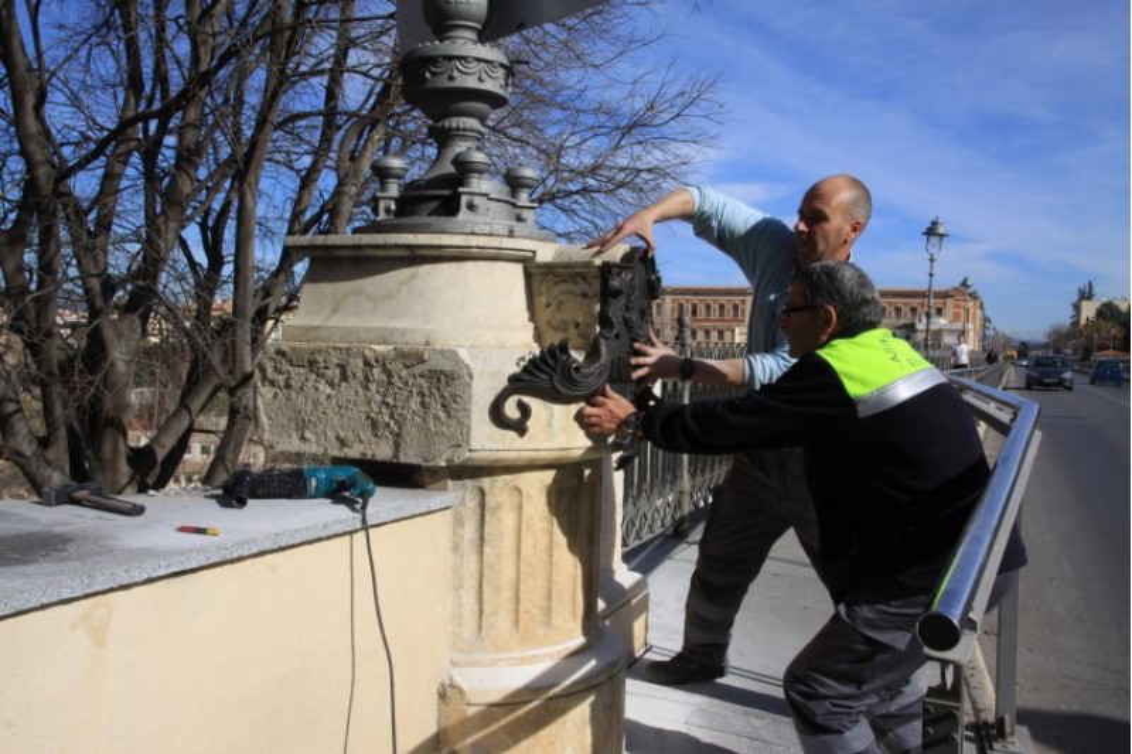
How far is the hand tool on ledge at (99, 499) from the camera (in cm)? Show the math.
Opposite edges: (41, 493), (145, 507)
Actual size: about 25.4 cm
Apparent size = sqrt((145 - 41)^2 + (507 - 493)^2) = 105 px
Focal length: about 980 px
Distance from the camera = focal length * actual size / apparent size = 980 * 25.4 / 105 = 237.1 cm
